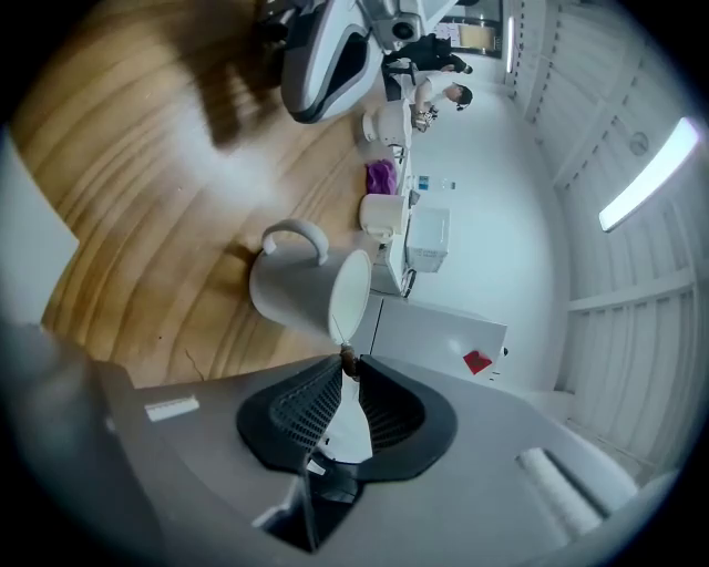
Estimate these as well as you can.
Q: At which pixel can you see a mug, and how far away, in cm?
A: 296,291, 11.3 centimeters
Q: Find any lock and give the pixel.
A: I can't find the lock in this picture.
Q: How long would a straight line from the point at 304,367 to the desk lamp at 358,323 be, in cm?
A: There isn't a desk lamp in this view.
